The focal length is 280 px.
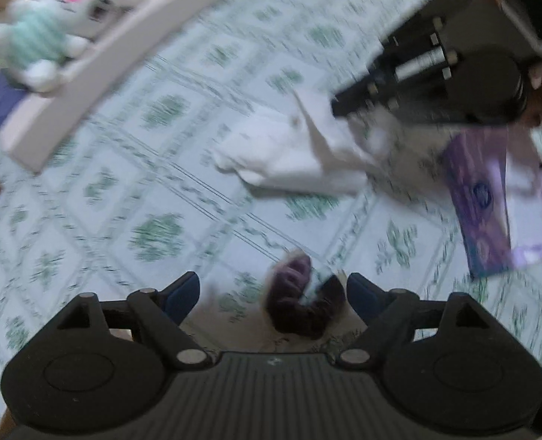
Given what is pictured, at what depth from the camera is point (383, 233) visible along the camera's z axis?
217 millimetres

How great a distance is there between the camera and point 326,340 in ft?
0.641

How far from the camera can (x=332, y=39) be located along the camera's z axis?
0.283 metres

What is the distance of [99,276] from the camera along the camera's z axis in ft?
0.679

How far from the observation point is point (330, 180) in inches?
8.60

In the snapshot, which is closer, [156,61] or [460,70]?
[460,70]

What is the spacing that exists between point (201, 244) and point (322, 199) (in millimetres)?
105

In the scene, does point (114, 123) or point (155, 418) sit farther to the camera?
point (114, 123)

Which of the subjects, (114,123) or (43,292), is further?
(114,123)

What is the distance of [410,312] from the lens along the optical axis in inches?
3.01

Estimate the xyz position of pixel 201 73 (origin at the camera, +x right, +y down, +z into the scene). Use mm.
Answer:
(-76, -159, 268)

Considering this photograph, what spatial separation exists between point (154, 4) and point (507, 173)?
0.405 meters

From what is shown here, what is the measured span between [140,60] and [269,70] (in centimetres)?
16.3

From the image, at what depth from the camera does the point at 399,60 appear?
6.32 inches

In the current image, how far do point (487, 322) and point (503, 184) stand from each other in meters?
0.161

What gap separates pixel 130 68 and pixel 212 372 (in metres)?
0.342

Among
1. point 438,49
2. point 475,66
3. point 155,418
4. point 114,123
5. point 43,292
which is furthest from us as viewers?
point 114,123

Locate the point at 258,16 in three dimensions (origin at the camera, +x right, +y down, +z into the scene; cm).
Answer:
(-1.8, -26.7, 29.7)

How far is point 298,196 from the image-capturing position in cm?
22.7

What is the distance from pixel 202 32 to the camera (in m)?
0.290

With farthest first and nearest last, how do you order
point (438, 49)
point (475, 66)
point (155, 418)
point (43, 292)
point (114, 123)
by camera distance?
1. point (114, 123)
2. point (43, 292)
3. point (438, 49)
4. point (475, 66)
5. point (155, 418)

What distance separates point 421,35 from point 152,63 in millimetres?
290

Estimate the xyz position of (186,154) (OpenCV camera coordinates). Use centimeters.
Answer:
(-7.6, -5.8, 23.9)
